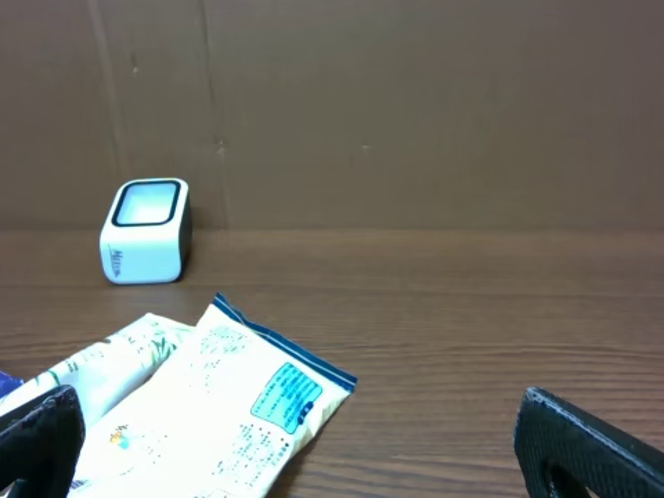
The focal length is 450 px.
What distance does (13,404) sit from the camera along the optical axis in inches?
10.20

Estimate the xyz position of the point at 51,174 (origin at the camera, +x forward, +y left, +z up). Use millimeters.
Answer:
(618, 407, 108)

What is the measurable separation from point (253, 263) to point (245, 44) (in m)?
0.266

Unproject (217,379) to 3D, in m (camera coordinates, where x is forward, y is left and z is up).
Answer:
(0.303, 0.079, -0.090)

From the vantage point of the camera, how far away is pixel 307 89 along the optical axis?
556 mm

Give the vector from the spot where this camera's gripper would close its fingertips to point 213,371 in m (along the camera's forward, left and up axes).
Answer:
(0.213, 0.075, -0.051)

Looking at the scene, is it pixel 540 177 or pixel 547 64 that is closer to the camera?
pixel 547 64

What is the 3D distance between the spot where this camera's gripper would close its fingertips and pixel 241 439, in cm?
19.9

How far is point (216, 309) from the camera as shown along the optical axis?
1.214 feet

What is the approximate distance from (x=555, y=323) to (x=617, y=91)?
30.5cm

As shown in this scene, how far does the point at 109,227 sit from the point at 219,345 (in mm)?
247

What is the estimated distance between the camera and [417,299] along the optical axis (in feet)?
1.535

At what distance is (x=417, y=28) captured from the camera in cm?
52.3

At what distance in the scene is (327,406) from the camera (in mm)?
323

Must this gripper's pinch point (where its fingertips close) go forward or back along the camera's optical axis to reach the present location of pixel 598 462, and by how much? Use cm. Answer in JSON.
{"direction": "back", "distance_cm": 2.2}

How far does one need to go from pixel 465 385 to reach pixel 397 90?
35.9 centimetres

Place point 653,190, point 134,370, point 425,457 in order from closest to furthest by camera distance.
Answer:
point 425,457
point 134,370
point 653,190

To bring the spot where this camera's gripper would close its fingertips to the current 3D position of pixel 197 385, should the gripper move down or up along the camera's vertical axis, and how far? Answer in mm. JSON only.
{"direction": "down", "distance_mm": 58}

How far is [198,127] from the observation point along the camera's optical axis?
58.1 cm

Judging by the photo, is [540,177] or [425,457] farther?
[540,177]

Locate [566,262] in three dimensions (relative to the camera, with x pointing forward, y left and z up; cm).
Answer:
(53.7, -26.8, -1.5)

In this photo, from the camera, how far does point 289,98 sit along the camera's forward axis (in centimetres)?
56.2

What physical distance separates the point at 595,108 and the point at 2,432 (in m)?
0.640

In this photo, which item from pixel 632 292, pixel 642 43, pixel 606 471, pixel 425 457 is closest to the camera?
pixel 606 471

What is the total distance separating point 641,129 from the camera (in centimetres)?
56.4

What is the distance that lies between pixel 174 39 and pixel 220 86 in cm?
7.7

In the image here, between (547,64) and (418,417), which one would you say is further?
(547,64)
